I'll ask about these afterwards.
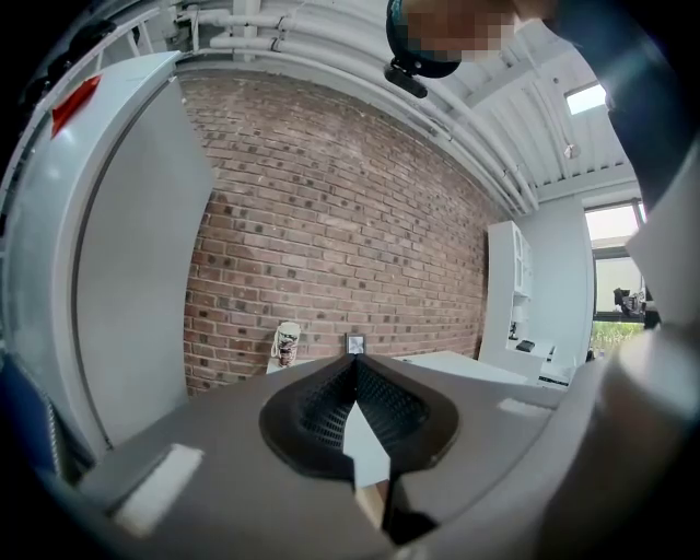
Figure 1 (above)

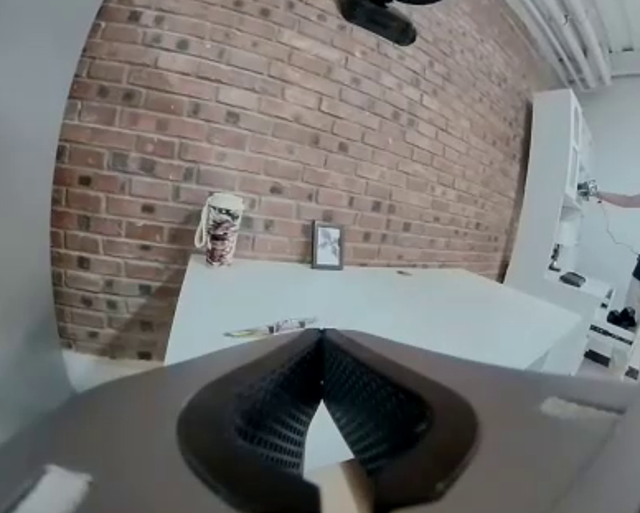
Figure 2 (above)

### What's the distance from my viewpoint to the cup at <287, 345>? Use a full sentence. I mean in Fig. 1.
From where the picture was taken, the cup at <287, 345> is about 57.9 cm away.

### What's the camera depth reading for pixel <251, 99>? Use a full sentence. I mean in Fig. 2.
From where the picture was taken, pixel <251, 99> is about 57.6 cm away.

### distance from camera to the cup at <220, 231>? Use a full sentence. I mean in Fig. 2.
Seen from the camera, the cup at <220, 231> lies at a depth of 55.7 cm.

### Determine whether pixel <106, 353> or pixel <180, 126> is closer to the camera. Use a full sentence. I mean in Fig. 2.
Of the two, pixel <106, 353> and pixel <180, 126>, the one nearest the camera is pixel <180, 126>.

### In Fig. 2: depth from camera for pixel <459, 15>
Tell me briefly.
The camera is separated from pixel <459, 15> by 74.5 cm.

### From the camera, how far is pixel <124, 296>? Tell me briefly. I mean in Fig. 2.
Pixel <124, 296> appears at a camera distance of 60.5 cm.

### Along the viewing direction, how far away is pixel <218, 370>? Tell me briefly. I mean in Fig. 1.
The depth of pixel <218, 370> is 55.7 cm.

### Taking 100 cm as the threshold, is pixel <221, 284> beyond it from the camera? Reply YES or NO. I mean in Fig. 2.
NO

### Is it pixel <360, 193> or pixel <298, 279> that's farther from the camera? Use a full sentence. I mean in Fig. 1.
Between pixel <360, 193> and pixel <298, 279>, the one lying at greater depth is pixel <360, 193>.

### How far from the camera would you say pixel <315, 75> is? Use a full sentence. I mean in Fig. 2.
The distance between the camera and pixel <315, 75> comes out to 61.8 cm.

